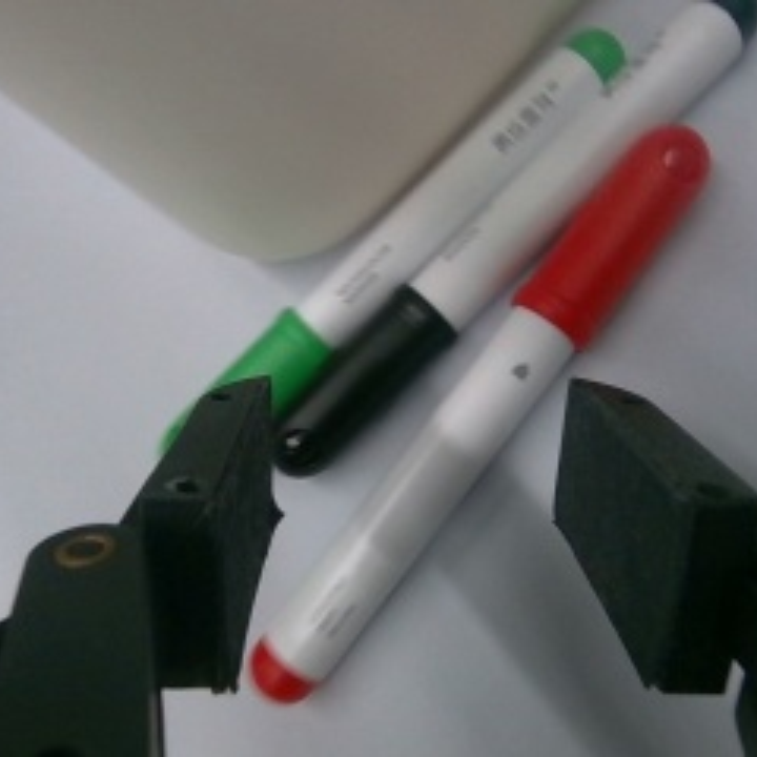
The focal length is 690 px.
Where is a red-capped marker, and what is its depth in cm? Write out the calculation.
Location: (635, 206)
Edges: (272, 696), (689, 133)
Size in the image = √((689 − 272)² + (696 − 133)²) = 701 px
Actual size ≈ 13.7 cm
Depth = focal length × actual size ÷ size in the image = 690 × 13.7 ÷ 701 = 13.5 cm
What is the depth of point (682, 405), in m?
0.130
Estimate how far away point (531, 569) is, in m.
0.132
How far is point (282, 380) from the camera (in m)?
0.152
